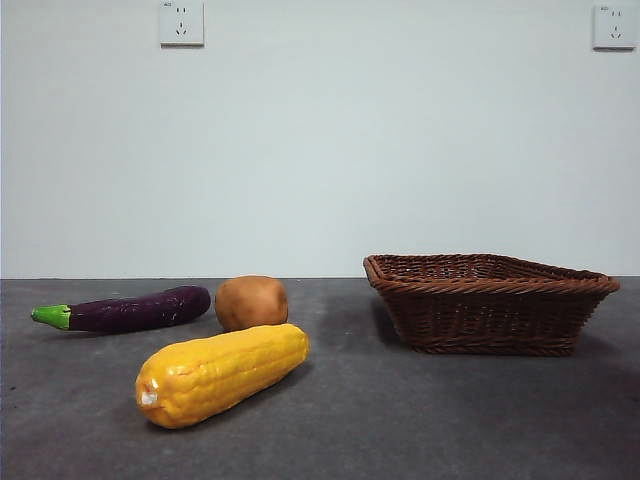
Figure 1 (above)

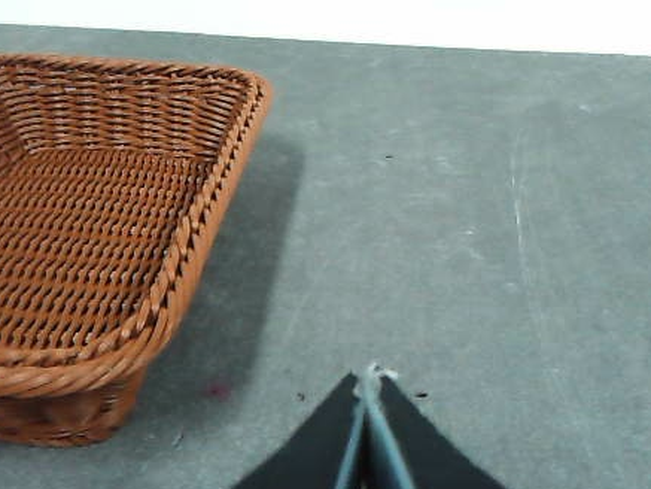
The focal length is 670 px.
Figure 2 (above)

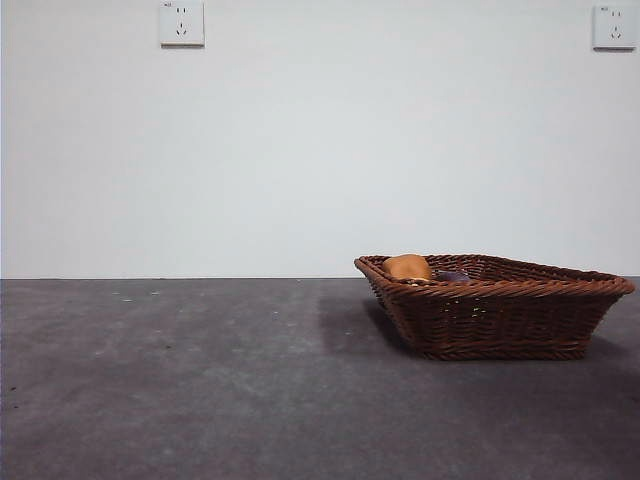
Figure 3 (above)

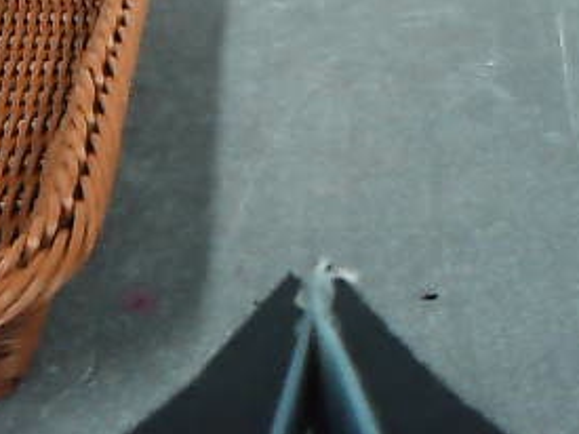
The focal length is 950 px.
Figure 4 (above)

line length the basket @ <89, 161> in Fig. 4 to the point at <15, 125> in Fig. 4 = 10.7 centimeters
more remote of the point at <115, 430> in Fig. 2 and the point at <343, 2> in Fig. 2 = the point at <343, 2> in Fig. 2
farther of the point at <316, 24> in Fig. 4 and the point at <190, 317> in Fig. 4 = the point at <316, 24> in Fig. 4
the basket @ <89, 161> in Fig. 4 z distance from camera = 25.5 centimeters
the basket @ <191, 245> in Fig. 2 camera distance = 27.3 centimeters
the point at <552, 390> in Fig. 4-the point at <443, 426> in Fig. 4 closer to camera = the point at <443, 426> in Fig. 4
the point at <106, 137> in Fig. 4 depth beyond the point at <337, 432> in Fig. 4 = 15.7 centimeters
